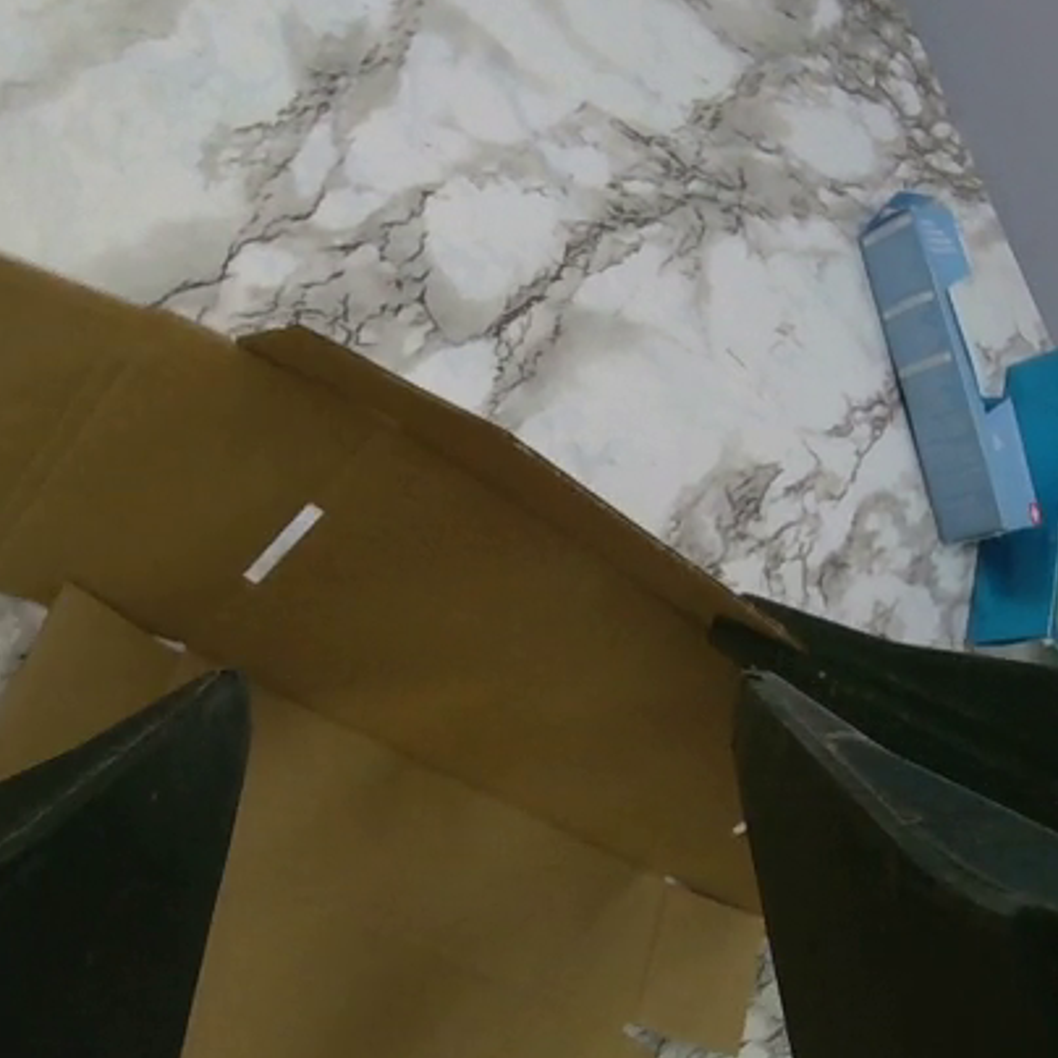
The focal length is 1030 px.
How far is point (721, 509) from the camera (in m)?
0.400
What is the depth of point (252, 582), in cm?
24.1
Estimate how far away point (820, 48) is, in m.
0.520
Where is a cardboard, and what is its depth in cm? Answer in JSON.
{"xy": [491, 868], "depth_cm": 30.0}
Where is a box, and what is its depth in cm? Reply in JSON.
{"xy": [970, 449], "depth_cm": 47.4}
